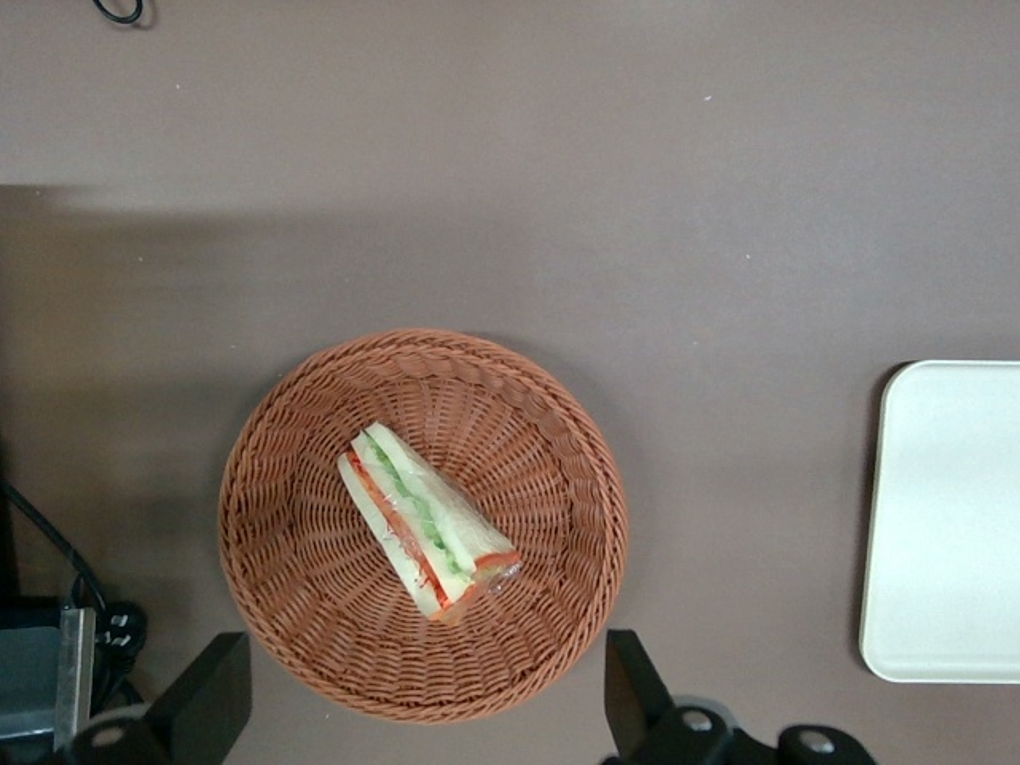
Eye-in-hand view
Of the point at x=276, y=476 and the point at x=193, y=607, the point at x=276, y=476 is higher.
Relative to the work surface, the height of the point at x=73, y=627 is 7 cm.
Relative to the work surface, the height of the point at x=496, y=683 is 4 cm.
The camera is 48 cm above the work surface.
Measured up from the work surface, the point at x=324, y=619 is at 2 cm.
